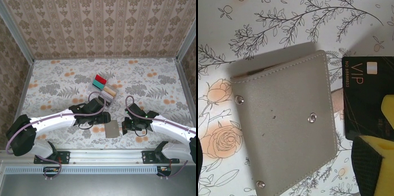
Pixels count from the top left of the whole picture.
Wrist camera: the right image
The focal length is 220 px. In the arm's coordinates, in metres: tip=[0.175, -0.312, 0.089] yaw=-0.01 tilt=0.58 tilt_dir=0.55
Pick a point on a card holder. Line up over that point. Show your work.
Card holder: at (284, 121)
Where the gripper would land: (225, 100)
Gap right in the picture ≈ 0.042 m
Gap up in the picture ≈ -0.021 m
Picture right, in the arm's axes = (cos(yaw), sin(yaw)) = (cos(-0.01), sin(-0.01)) = (1.000, -0.010)
Picture up, in the arm's axes = (-sin(yaw), cos(yaw)) = (0.010, 1.000)
Move = gap right × picture right + gap up × picture up = 0.042 × (1.000, -0.010) + (-0.021) × (0.010, 1.000) = (0.042, -0.021) m
Target = tip + move = (0.175, -0.312) + (0.042, -0.021) = (0.217, -0.333) m
Length of the move = √(0.042² + (-0.021)²) = 0.047 m
Lined up before moving (within 0.02 m)? 0.047 ≥ 0.02, so no
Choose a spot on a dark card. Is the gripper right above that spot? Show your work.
Dark card: at (375, 94)
Where the gripper would land: (225, 100)
Gap right in the picture ≈ 0.127 m
Gap up in the picture ≈ -0.009 m (measured parallel to the ground, though from here the point appears above the landing spot)
Picture right, in the arm's axes = (cos(yaw), sin(yaw)) = (cos(-0.01), sin(-0.01)) = (1.000, -0.010)
Picture up, in the arm's axes = (-sin(yaw), cos(yaw)) = (0.010, 1.000)
Move = gap right × picture right + gap up × picture up = 0.127 × (1.000, -0.010) + (-0.009) × (0.010, 1.000) = (0.127, -0.010) m
Target = tip + move = (0.175, -0.312) + (0.127, -0.010) = (0.302, -0.322) m
Length of the move = √(0.127² + (-0.010)²) = 0.127 m
Lined up (within 0.02 m)? 0.127 ≥ 0.02, so no
